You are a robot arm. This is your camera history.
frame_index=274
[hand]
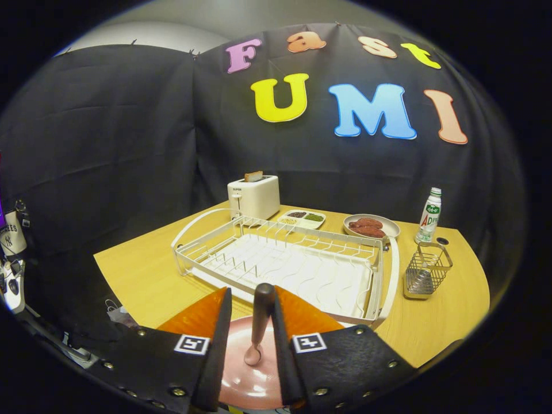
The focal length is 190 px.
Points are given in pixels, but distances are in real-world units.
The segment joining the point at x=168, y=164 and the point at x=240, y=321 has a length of 1075 mm.
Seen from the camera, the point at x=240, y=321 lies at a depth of 213 mm.
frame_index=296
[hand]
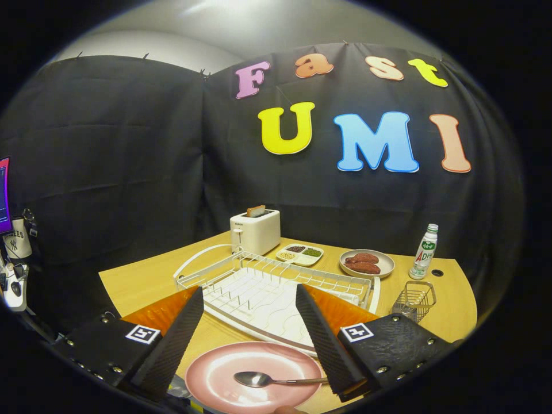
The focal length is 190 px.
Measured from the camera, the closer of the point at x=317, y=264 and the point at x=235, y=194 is the point at x=317, y=264.
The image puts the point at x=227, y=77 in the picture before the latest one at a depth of 898 mm.
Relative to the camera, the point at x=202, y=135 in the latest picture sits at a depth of 1167 mm.
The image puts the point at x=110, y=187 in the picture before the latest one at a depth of 694 mm.
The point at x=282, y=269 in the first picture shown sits 380 mm from the camera.
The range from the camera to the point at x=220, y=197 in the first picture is 1131 mm.
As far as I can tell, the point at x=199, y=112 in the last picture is 1111 mm from the camera.
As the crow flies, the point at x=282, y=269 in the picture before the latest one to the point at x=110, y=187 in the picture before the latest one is 966 mm.
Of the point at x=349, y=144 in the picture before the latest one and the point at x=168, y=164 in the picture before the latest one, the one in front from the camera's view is the point at x=349, y=144 in the picture before the latest one.
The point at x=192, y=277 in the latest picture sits 388 mm from the camera.
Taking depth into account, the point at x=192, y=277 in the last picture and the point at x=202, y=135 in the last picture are 1143 mm apart.
